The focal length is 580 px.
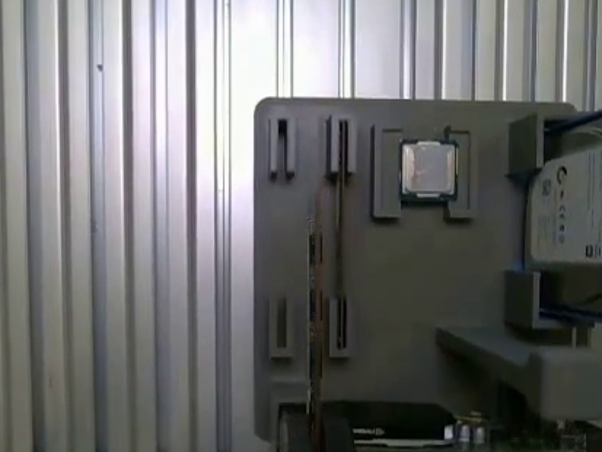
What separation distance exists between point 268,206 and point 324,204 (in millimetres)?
34

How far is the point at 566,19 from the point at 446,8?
0.08m

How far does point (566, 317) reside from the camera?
32.0cm

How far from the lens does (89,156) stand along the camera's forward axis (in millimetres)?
356

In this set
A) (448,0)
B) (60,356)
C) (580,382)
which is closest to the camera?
(580,382)

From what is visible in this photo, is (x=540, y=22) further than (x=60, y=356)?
Yes

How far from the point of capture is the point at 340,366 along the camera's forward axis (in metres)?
0.35

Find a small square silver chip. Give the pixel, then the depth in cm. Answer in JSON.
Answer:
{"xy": [430, 169], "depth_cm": 35.4}

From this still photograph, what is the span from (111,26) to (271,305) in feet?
0.65

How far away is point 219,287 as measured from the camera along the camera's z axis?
1.182ft

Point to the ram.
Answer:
(314, 306)

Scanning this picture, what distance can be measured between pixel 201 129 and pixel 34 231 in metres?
0.12

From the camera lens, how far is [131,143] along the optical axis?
1.176 ft

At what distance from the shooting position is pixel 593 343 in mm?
378

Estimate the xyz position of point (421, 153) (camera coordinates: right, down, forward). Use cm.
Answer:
(7.2, -4.2, 35.3)

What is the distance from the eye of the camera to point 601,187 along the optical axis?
292mm

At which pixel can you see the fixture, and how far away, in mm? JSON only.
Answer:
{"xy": [417, 287], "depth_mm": 361}

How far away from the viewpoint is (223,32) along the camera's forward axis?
1.199ft

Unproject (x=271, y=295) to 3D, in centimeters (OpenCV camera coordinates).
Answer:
(-1.8, 4.2, 35.0)
